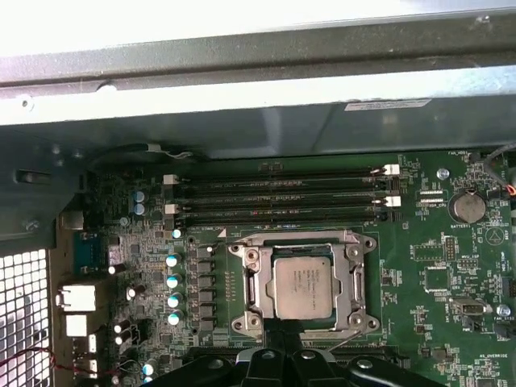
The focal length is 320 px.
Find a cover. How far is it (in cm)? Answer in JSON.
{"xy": [260, 292], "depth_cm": 21.9}
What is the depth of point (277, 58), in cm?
7.8
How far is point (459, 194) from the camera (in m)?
0.214
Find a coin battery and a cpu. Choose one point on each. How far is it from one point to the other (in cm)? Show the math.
Coin battery: at (468, 208), depth ≈ 21.1 cm
Cpu: at (303, 289), depth ≈ 21.6 cm
Difference in the image plane ≈ 12.2 cm
Depth difference = 21.6 − 21.1 = 0.5 cm
Distance = √(difference in the image plane² + depth difference²) = √(12.2² + 0.5²) = 12.2 cm
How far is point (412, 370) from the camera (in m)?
0.218
